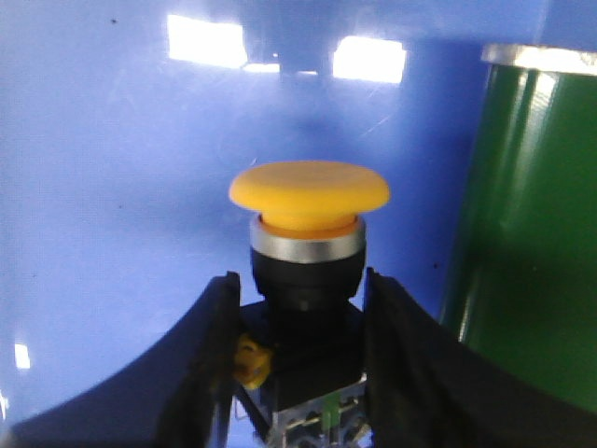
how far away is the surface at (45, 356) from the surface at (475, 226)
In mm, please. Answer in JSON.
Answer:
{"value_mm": 201}
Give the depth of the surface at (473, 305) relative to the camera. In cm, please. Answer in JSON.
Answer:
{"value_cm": 13.7}
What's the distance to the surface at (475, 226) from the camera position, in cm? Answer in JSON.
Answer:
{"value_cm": 13.3}
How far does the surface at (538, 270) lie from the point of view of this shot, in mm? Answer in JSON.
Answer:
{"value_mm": 129}
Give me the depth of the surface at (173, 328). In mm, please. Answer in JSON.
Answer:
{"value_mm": 94}
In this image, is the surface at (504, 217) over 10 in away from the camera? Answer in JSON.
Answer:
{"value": false}
